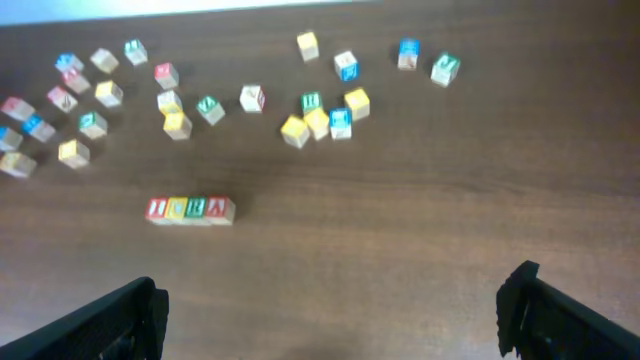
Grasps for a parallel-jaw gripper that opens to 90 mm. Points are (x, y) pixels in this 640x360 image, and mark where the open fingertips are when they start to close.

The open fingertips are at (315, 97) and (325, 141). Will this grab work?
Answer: Yes

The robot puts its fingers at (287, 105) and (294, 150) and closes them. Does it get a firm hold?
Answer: No

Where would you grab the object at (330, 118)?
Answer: [[337, 105], [356, 141]]

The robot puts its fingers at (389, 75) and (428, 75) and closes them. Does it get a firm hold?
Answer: No

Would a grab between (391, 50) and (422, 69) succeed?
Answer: Yes

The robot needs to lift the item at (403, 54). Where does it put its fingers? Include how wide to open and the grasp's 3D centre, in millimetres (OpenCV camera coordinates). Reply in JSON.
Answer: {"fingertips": [[393, 57], [423, 59]], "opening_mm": 49, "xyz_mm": [155, -205, 549]}

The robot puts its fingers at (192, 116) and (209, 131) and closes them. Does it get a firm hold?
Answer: No

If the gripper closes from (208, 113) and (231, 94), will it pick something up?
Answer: No

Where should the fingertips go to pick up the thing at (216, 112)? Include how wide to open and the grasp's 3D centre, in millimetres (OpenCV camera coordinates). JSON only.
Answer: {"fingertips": [[200, 123], [224, 104]], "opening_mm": 53, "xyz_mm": [-180, -113, 558]}

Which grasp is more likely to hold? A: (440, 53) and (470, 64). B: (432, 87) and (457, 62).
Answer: B

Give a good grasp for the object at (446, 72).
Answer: [[430, 67], [459, 81]]

